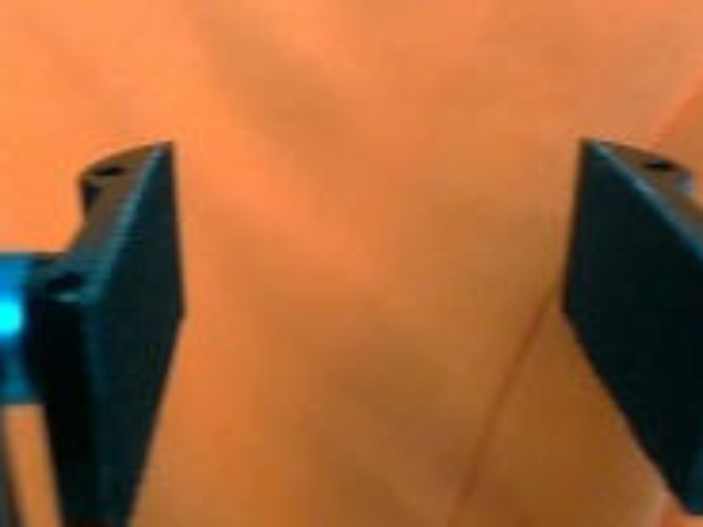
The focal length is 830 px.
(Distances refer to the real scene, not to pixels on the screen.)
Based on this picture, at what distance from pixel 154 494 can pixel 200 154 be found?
2.59 inches

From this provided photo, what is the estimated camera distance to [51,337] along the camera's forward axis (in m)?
0.074

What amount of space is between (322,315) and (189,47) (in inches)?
2.76

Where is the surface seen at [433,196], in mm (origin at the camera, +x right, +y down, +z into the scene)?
(14, -12, 148)

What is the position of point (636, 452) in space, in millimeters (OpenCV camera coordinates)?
(37, 25, 111)

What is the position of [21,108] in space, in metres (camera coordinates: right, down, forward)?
(-0.073, -0.034, 0.179)

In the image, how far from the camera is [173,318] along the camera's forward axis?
0.104 meters

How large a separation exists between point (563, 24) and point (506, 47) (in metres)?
0.011

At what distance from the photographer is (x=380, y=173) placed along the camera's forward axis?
15.3cm

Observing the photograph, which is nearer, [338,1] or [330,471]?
[330,471]

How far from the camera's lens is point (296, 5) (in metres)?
0.172

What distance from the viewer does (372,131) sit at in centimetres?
15.7

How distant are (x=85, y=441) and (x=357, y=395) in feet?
0.213

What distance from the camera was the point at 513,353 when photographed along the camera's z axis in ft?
0.430

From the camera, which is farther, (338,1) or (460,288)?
(338,1)

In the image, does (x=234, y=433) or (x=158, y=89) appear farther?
(x=158, y=89)

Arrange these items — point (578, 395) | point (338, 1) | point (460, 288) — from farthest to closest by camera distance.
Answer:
point (338, 1)
point (460, 288)
point (578, 395)

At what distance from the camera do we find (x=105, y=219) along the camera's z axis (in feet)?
0.284

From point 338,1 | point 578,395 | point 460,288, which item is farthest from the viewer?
point 338,1

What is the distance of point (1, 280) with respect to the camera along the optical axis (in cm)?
8.0

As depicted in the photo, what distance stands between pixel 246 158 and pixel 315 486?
65 millimetres

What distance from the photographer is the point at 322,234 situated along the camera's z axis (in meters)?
0.150
